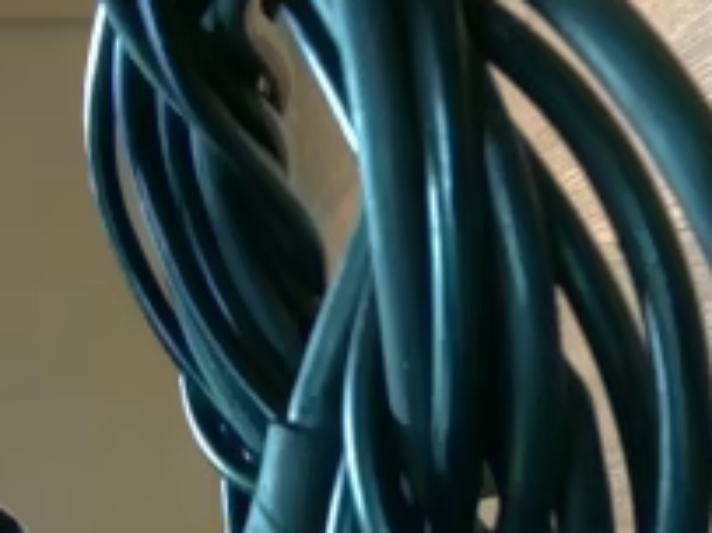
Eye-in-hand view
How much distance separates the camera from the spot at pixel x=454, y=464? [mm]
81 mm.
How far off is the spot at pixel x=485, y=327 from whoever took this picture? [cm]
8.1 cm.
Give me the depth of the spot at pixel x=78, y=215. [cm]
81.4 cm.
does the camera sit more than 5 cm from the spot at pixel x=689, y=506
Yes.
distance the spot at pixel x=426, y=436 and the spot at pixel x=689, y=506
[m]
0.019 m.
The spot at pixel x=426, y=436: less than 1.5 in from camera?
No.
